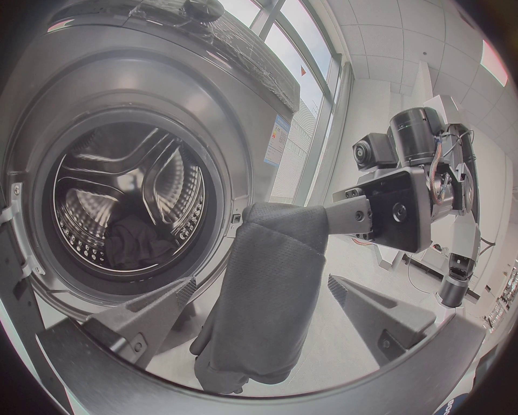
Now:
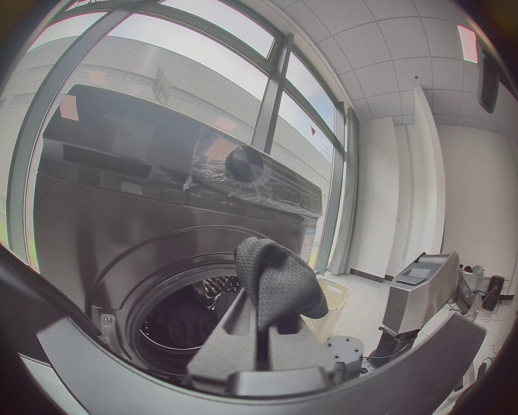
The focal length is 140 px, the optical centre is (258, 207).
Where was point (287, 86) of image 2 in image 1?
[280, 19]
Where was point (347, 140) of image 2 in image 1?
[338, 92]
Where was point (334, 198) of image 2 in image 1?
[316, 147]
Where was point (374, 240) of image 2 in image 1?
hidden
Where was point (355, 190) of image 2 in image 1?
[339, 143]
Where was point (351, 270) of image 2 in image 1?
hidden
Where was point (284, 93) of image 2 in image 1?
[275, 25]
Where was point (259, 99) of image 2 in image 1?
[246, 26]
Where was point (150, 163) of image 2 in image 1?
out of view
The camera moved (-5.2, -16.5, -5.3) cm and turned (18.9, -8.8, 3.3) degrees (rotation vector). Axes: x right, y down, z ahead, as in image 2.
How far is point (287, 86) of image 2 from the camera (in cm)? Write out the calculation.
Same point in image 1: (280, 19)
Lens distortion: too large to triangulate
Estimated depth ≈ 112.5 cm
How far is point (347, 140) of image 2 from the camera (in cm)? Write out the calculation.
Same point in image 1: (338, 92)
Lens distortion: too large to triangulate
Estimated depth ≈ 200.3 cm
